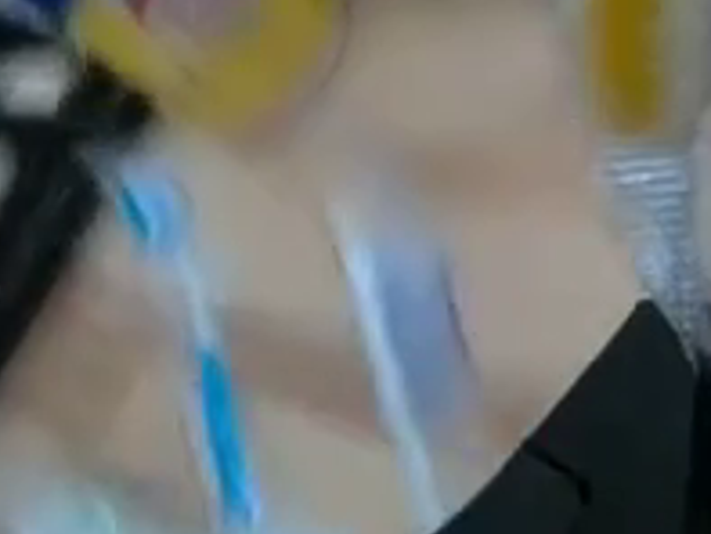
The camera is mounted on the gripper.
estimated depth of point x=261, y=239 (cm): 56.5
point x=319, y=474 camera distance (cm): 46.9
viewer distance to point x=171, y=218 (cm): 37.0
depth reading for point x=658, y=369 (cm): 8.7
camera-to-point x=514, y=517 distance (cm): 6.7
